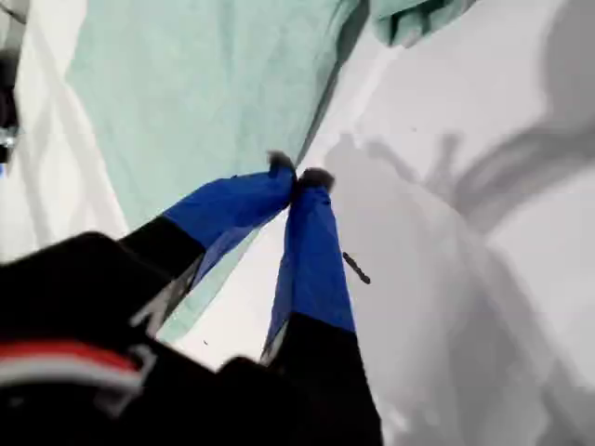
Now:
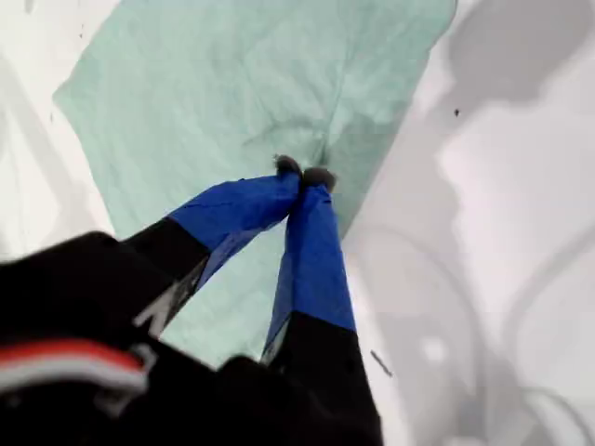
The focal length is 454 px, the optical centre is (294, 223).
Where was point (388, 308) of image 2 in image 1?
[361, 223]
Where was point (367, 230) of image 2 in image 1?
[328, 128]
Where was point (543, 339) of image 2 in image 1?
[571, 216]
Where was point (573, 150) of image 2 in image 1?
out of view
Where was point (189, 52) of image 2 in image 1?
out of view
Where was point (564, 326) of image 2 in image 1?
out of view
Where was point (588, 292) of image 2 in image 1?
out of view
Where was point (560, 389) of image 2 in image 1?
out of view
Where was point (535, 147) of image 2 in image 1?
out of view
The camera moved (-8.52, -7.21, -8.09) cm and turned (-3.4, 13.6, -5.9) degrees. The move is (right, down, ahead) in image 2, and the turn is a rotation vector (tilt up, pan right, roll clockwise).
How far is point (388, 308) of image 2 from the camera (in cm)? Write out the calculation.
In image 1: (361, 223)
Lens distortion: small
Corrected for the turn = (361, 223) rotated by (3.4, -13.6, 5.9) degrees = (254, 197)
Disparity in x = 254 - 388 = -134 px
Pixels from centre = 254 - 294 = -40 px
Depth = (focal length * move right - pixels from centre * move ahead) / disparity = (454 * (-8.52) - (-40) * (-8.09)) / (-134) = (-3868.08 - 323.6) / (-134) = -4191.68 / (-134) = 31.3 cm
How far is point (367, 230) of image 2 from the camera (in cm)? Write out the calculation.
In image 1: (328, 128)
Lens distortion: small
Corrected for the turn = (328, 128) rotated by (3.4, -13.6, 5.9) degrees = (231, 97)
Disparity in x = 231 - 367 = -136 px
Pixels from centre = 231 - 294 = -63 px
Depth = (focal length * move right - pixels from centre * move ahead) / disparity = (454 * (-8.52) - (-63) * (-8.09)) / (-136) = (-3868.08 - 509.67) / (-136) = -4377.75 / (-136) = 32.2 cm
